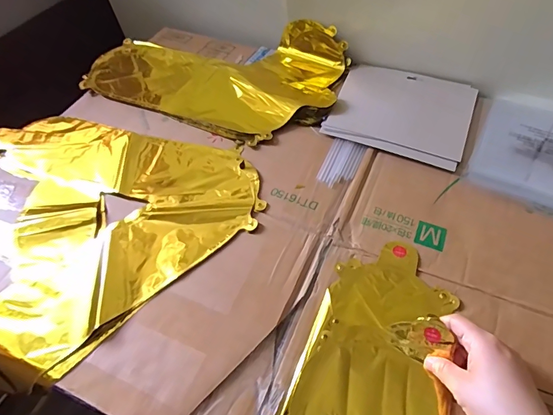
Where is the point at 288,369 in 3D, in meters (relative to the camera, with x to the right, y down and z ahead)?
(0.013, 0.156, 0.383)

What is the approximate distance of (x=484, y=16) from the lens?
60.2 centimetres

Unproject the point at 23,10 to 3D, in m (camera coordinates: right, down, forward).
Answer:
(-0.700, -0.552, 1.115)

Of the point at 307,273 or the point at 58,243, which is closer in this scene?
the point at 307,273

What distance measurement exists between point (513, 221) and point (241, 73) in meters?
0.469

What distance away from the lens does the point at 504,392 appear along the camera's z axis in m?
0.286

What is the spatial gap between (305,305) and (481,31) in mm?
546

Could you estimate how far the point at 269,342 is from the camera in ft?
1.315

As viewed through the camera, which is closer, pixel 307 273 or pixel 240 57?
pixel 307 273

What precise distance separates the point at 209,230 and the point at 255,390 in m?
0.183

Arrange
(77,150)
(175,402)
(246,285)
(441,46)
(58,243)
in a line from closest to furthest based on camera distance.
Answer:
(175,402), (246,285), (58,243), (77,150), (441,46)

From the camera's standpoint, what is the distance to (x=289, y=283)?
1.410ft

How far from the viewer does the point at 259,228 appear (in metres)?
0.471

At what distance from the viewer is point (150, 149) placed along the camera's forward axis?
22.12 inches

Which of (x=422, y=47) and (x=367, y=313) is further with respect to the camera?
(x=422, y=47)

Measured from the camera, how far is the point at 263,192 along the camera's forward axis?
0.502 meters

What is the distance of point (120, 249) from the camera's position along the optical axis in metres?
0.469

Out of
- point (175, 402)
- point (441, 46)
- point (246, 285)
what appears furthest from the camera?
point (441, 46)

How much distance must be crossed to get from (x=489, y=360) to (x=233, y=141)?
413 millimetres

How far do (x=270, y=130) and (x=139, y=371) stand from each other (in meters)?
0.340

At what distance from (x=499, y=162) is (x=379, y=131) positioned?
6.52 inches

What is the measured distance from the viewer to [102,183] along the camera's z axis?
1.767ft

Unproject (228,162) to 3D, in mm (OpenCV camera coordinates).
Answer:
(-64, -63, 533)
